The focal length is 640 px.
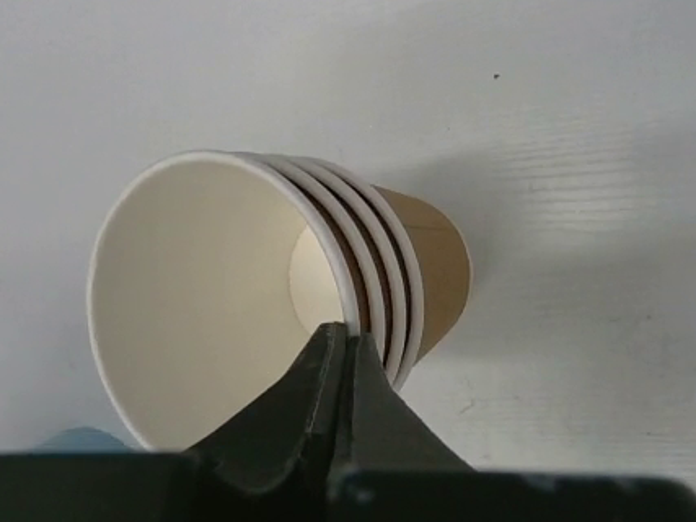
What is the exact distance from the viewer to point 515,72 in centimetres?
26.9

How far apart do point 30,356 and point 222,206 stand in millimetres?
287

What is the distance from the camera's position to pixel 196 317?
20.2 centimetres

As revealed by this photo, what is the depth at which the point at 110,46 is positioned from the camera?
0.36 metres

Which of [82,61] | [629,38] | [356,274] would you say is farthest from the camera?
[82,61]

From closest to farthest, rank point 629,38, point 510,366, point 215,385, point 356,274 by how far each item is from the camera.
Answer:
1. point 356,274
2. point 215,385
3. point 629,38
4. point 510,366

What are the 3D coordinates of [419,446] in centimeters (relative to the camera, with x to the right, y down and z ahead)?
(0.9, 2.4, 8.1)

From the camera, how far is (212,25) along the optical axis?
1.093 ft

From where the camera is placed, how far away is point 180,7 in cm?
34.1

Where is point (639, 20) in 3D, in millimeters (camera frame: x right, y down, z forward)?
(115, -94, 247)

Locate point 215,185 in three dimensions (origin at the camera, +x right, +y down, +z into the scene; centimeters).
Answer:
(-3.7, -2.1, 18.2)

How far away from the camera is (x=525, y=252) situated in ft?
0.90

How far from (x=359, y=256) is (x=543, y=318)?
148 mm

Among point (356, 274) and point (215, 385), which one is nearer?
point (356, 274)

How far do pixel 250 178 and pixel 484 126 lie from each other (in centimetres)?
13.3

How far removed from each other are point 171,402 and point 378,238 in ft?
0.26

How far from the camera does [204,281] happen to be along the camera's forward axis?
0.666 ft

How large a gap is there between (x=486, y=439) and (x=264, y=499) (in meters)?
0.26

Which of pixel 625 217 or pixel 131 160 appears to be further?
pixel 131 160

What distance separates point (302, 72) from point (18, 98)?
0.20 metres

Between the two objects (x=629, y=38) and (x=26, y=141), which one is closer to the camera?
(x=629, y=38)

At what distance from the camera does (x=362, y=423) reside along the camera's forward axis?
0.292ft

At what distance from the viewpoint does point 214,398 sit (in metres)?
0.20
